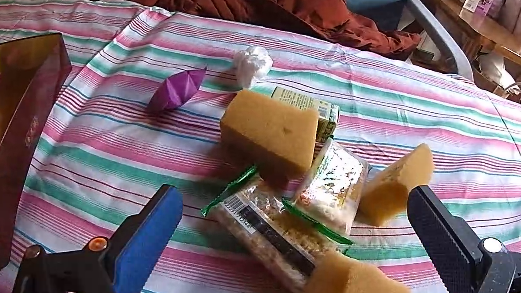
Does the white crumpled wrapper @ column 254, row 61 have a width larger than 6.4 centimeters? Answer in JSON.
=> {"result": false}
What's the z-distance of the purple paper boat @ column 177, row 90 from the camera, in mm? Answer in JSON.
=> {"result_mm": 240}
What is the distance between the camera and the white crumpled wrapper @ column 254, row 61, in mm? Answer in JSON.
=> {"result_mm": 296}
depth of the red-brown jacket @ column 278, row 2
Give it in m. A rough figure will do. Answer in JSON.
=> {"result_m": 0.52}
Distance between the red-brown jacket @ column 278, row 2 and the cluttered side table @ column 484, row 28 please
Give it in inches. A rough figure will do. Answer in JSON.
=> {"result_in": 32}
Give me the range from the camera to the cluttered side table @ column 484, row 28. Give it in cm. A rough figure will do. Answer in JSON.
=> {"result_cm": 82}
